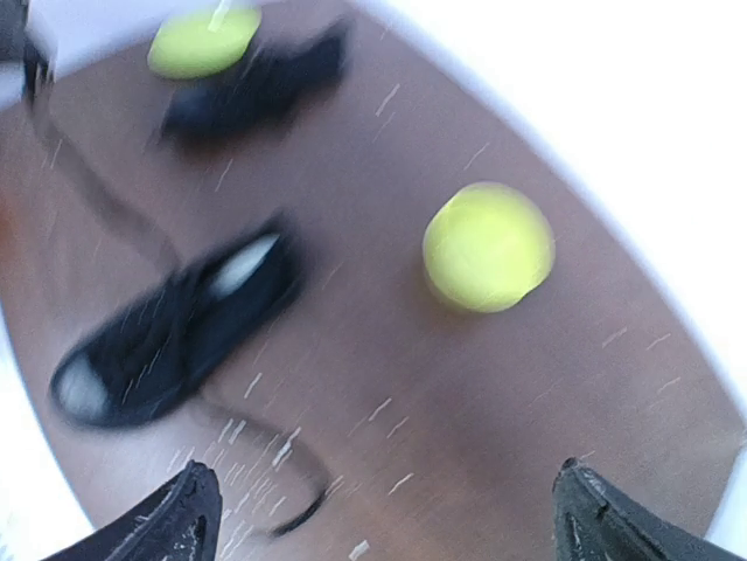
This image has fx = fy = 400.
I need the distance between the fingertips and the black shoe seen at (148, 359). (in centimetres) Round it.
25
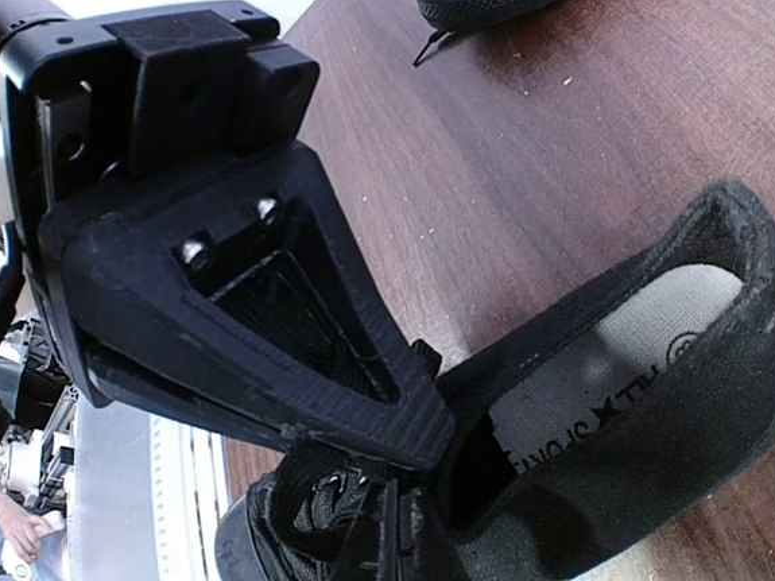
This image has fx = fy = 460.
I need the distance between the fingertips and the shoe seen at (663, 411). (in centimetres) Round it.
6
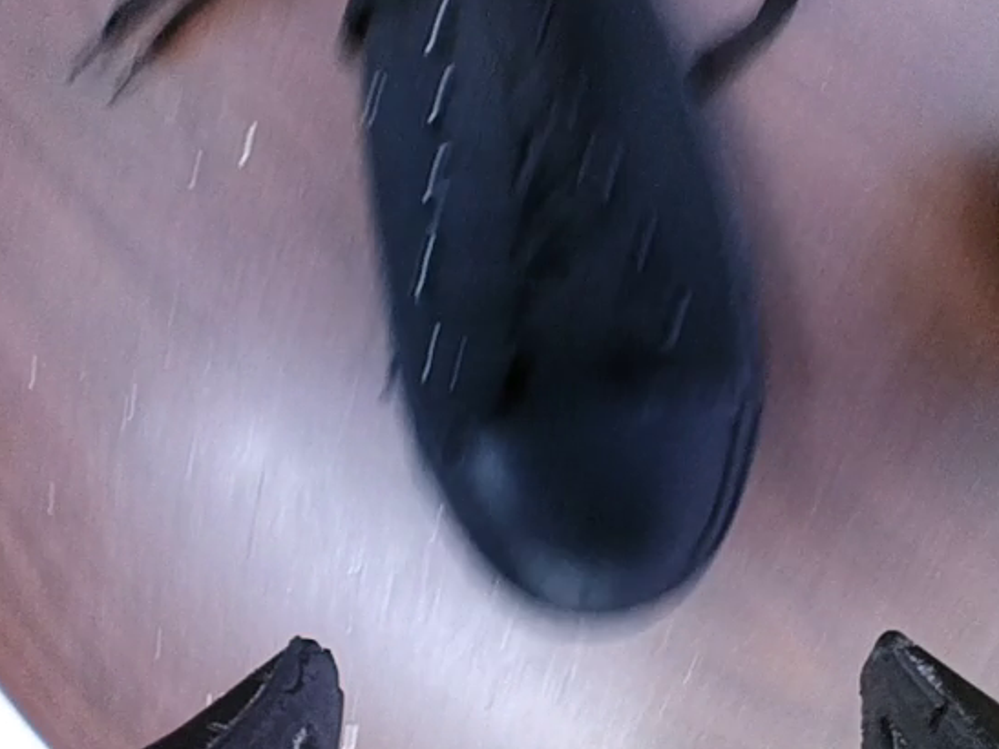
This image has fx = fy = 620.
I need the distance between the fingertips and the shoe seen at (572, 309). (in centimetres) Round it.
8
